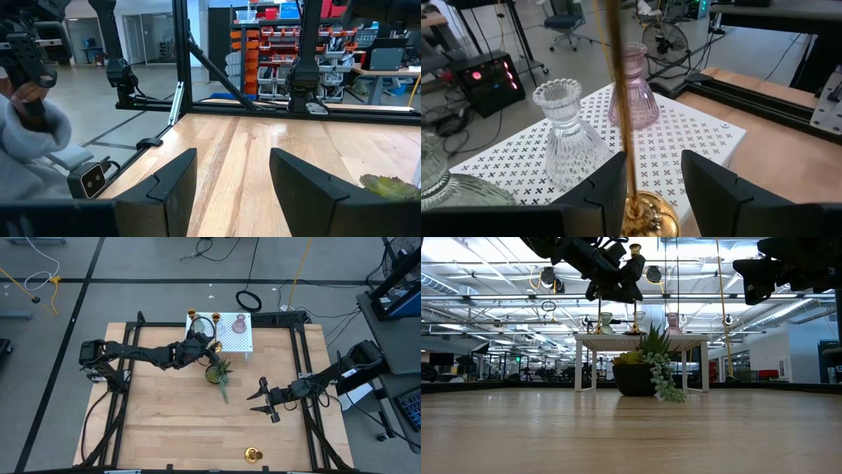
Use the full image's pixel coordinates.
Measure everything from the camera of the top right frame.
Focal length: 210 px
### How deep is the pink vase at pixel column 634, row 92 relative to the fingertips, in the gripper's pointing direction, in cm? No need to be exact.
Looks like 16 centimeters.

